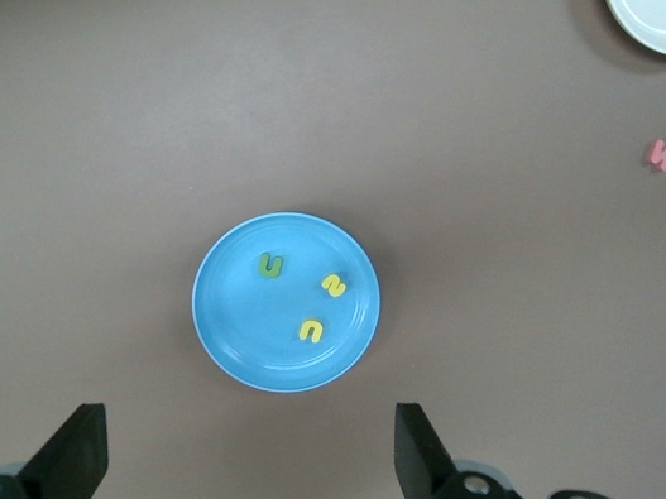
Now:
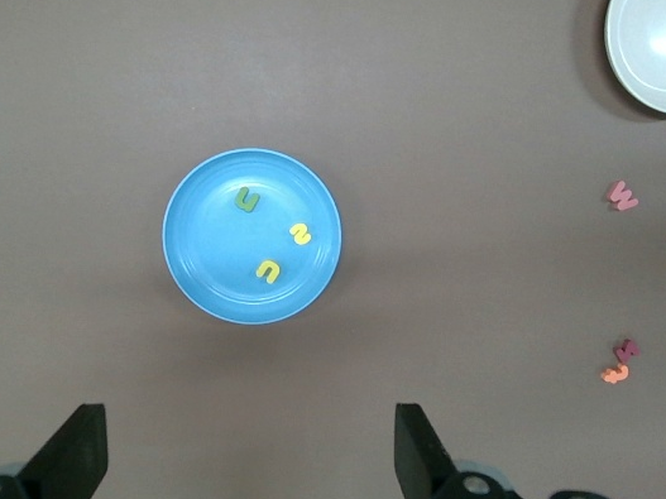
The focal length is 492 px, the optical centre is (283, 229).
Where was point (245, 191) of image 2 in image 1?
[267, 257]
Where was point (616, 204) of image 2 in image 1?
[658, 165]
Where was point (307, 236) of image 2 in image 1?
[342, 286]
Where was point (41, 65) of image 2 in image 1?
[26, 186]
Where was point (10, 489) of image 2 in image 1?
on the gripper
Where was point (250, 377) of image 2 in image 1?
[321, 437]
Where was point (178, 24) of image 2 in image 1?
[152, 107]
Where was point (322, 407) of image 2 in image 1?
hidden
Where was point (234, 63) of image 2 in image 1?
[220, 131]
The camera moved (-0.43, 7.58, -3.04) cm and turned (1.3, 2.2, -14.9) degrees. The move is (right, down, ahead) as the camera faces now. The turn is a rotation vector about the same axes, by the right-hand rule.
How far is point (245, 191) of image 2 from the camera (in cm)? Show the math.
Same point in image 1: (267, 257)
Lens distortion: small
Corrected for the turn = (267, 257) rotated by (-1.3, -2.2, 14.9) degrees = (240, 261)
Disparity in y = 261 − 191 = 70 px
Pixels from centre = 261 − 229 = 32 px
Depth = (focal length × move down − pixels from centre × move ahead) / disparity = (492 × 7.58 − 32 × (-3.04)) / 70 = (3729.36 − (-97.28)) / 70 = 3826.64 / 70 = 54.7 cm
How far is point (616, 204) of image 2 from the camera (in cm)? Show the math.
Same point in image 1: (658, 165)
Lens distortion: small
Corrected for the turn = (658, 165) rotated by (-1.3, -2.2, 14.9) degrees = (631, 271)
Disparity in y = 271 − 204 = 67 px
Pixels from centre = 271 − 229 = 42 px
Depth = (focal length × move down − pixels from centre × move ahead) / disparity = (492 × 7.58 − 42 × (-3.04)) / 67 = (3729.36 − (-127.68)) / 67 = 3857.04 / 67 = 57.6 cm
